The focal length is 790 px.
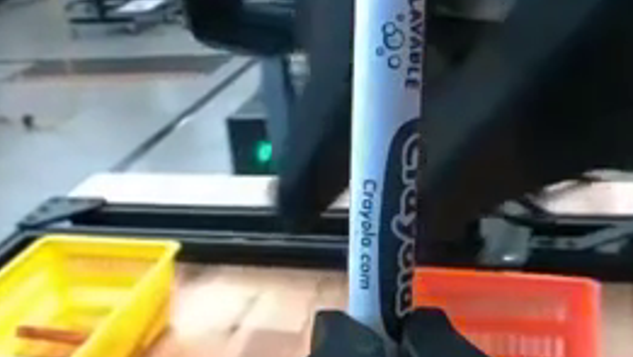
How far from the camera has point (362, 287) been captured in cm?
9.8

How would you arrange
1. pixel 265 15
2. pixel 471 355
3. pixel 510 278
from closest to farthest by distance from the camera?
pixel 471 355, pixel 265 15, pixel 510 278

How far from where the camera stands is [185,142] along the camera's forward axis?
353.7 cm

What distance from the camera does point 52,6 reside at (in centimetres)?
580.9

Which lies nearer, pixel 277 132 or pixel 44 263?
pixel 44 263

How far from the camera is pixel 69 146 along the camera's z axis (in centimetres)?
370.2

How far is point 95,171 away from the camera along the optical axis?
3356mm

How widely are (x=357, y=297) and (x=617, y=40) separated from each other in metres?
0.088

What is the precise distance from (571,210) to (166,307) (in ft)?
1.112

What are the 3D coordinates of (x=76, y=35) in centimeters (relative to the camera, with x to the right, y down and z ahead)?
(-167.9, -99.6, 553.3)

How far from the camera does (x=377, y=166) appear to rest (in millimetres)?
94

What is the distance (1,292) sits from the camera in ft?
1.755

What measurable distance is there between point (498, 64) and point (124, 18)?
5784mm

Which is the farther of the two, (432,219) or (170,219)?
(170,219)

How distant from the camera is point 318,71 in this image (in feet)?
0.494

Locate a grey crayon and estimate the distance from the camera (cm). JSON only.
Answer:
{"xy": [386, 61], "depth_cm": 9.2}

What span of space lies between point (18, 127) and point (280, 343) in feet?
12.724

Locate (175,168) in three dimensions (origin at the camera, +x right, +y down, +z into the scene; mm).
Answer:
(-580, -38, 3250)
